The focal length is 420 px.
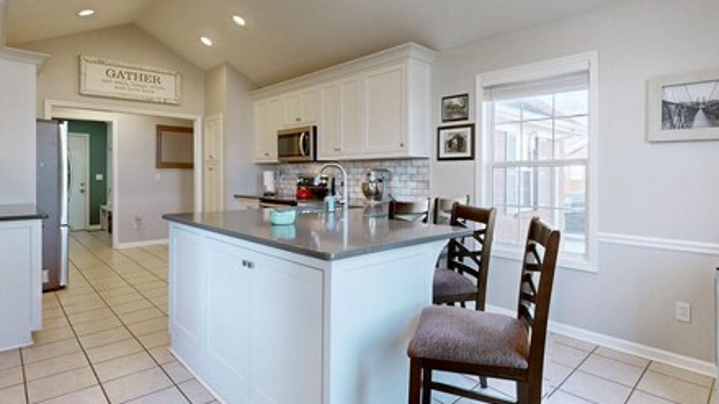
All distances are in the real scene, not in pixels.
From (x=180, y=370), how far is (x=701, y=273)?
3187mm

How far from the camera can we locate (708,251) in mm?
2463

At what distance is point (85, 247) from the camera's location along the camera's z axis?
257 inches

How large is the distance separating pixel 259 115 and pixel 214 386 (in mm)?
4284

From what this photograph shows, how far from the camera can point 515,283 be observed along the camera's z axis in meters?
3.47

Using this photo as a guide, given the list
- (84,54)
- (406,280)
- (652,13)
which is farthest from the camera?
(84,54)

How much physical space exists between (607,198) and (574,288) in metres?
0.70

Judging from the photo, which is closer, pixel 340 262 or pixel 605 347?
pixel 340 262

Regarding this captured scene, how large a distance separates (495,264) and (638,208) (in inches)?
46.9

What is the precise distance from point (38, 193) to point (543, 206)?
4.68 m

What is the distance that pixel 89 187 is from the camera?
8.20m

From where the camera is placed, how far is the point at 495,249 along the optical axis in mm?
3542

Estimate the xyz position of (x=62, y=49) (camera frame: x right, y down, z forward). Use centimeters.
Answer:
(-361, -187, 515)

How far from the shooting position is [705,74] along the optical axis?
7.81 ft

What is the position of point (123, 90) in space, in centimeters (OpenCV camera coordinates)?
(-310, -148, 558)

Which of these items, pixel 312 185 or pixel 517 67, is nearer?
pixel 517 67

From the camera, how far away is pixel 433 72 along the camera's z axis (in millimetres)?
3945

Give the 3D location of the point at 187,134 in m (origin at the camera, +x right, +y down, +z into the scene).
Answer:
(-2.88, -1.15, 7.12)

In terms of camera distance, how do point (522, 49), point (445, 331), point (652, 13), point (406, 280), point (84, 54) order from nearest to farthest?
point (445, 331), point (406, 280), point (652, 13), point (522, 49), point (84, 54)

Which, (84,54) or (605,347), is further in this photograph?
(84,54)

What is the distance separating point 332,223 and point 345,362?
919 millimetres

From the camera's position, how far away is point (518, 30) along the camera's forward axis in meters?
3.26

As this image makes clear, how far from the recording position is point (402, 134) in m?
3.93
